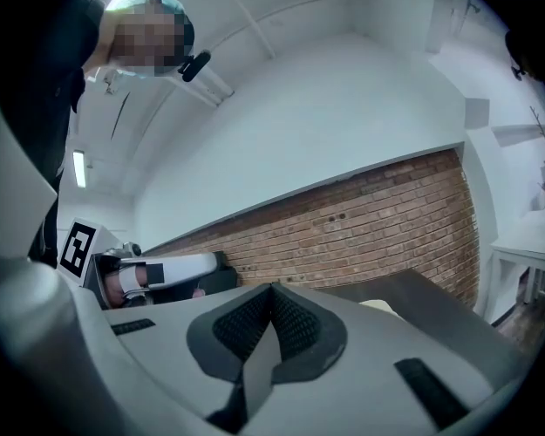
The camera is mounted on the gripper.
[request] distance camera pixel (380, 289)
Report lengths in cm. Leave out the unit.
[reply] 51.8
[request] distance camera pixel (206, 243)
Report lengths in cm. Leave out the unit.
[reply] 129.3
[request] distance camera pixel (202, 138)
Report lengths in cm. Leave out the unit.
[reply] 122.2
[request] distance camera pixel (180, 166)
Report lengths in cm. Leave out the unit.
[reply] 139.0
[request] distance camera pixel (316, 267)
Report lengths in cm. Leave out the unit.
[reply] 81.9
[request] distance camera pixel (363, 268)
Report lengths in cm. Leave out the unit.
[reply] 68.9
